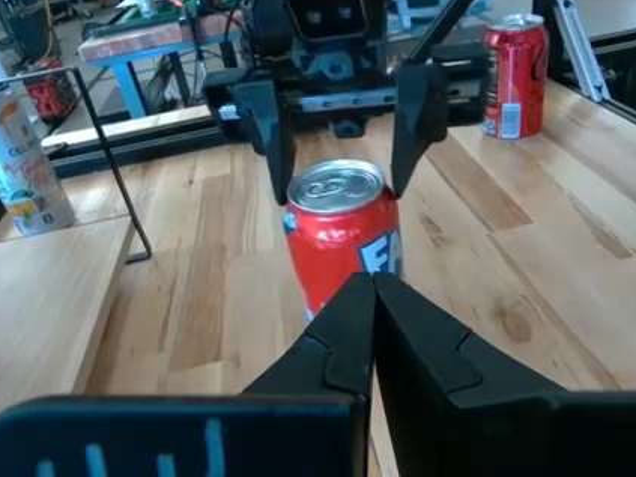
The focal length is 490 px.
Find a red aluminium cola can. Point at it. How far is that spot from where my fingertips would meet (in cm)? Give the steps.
Where the fingertips would meet: pixel (374, 295), depth ≈ 11.0 cm
Red aluminium cola can: pixel (514, 41), depth ≈ 47.7 cm
Forward = object depth - fingertip depth = 47.7 - 11.0 = 36.7 cm
Right of the fingertips ≈ 17.3 cm
Down from the fingertips ≈ -18.6 cm
Straight-line distance = sqrt(forward^2 + right^2 + down^2) = sqrt(36.7^2 + 17.3^2 + (-18.6)^2) = 44.6 cm
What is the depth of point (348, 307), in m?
0.09
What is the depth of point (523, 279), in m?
0.36
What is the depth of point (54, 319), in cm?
33.1
